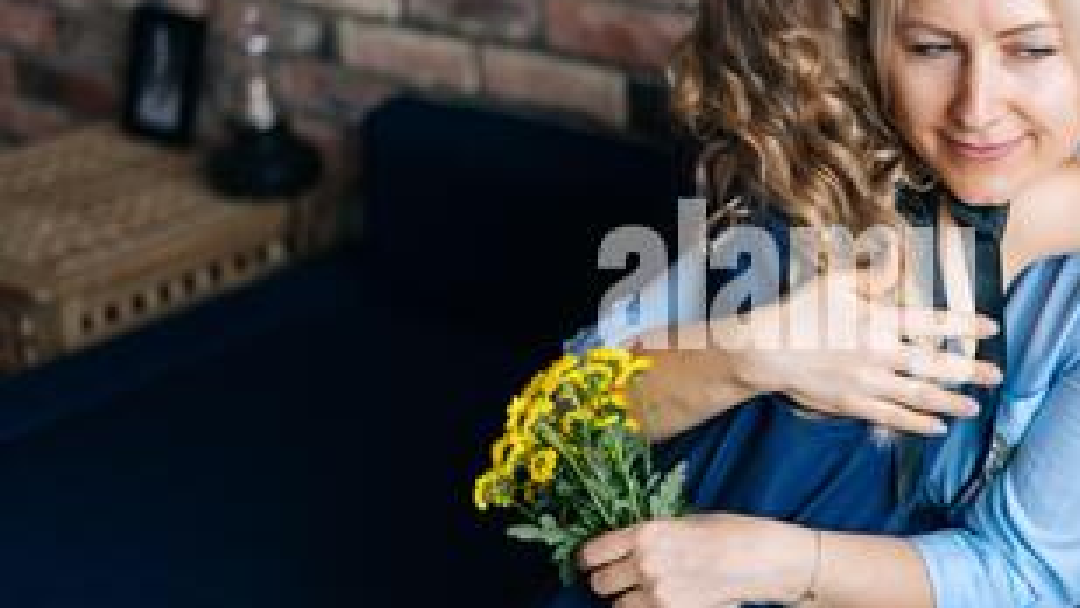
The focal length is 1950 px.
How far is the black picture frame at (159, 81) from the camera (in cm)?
288.9
